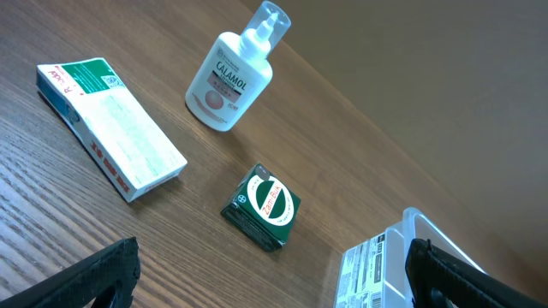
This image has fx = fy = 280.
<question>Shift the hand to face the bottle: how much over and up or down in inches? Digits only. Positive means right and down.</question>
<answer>(-1.5, -0.9)</answer>
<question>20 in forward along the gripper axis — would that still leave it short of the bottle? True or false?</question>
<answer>false</answer>
